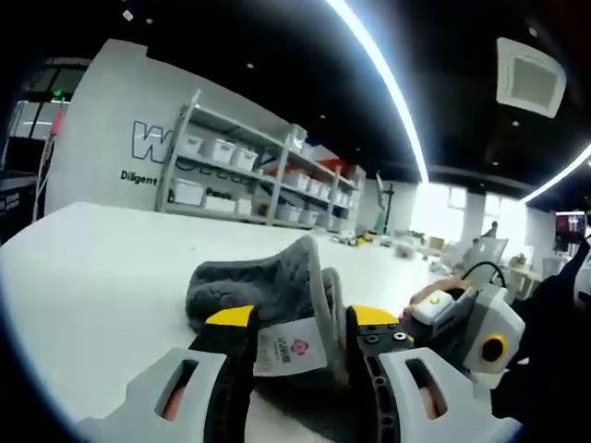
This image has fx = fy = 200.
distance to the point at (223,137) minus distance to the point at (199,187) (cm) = 41
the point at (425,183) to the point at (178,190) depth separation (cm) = 287
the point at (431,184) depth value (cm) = 464
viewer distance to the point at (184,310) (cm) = 19
